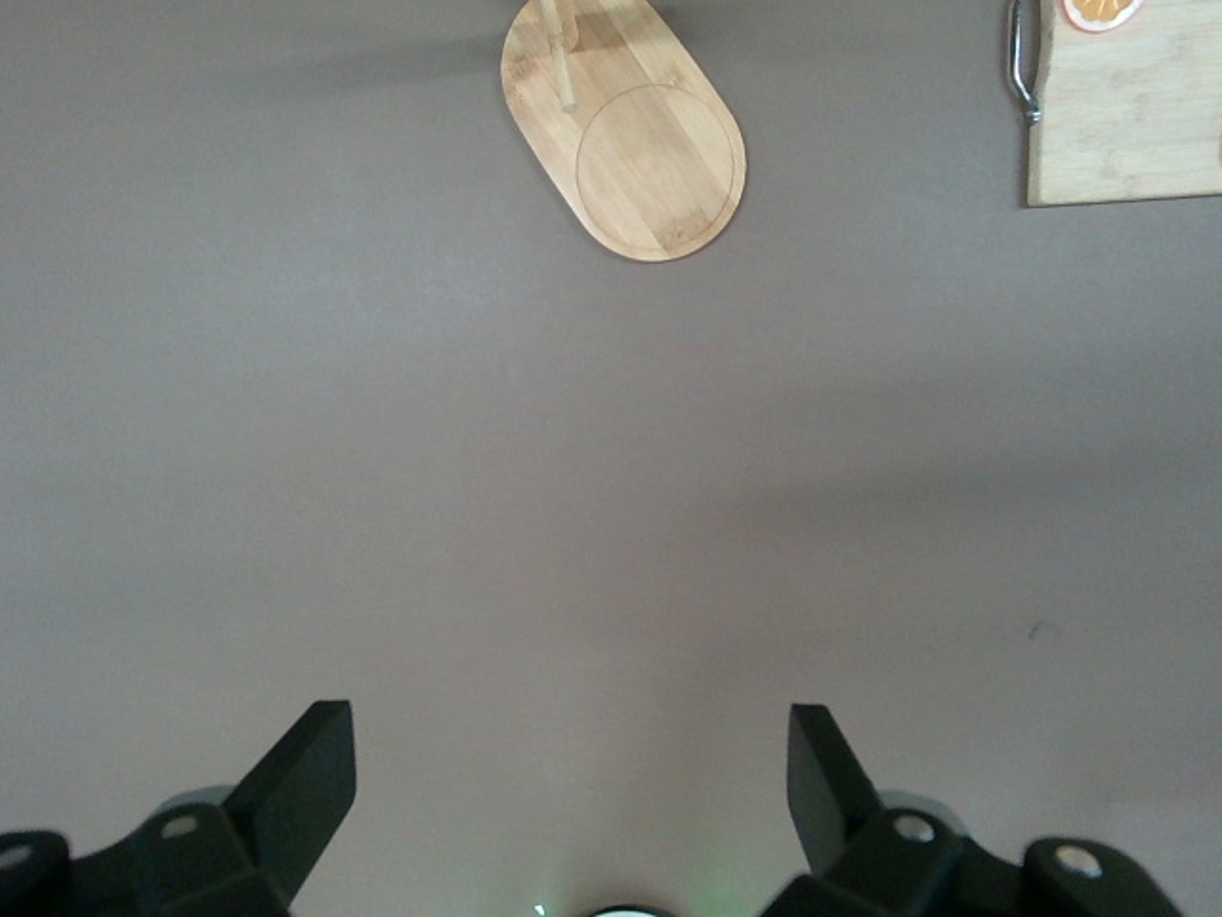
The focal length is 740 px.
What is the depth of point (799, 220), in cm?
57.4
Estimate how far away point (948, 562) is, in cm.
62.5
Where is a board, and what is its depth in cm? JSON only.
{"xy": [646, 153], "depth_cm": 55.7}
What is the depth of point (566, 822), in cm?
68.1
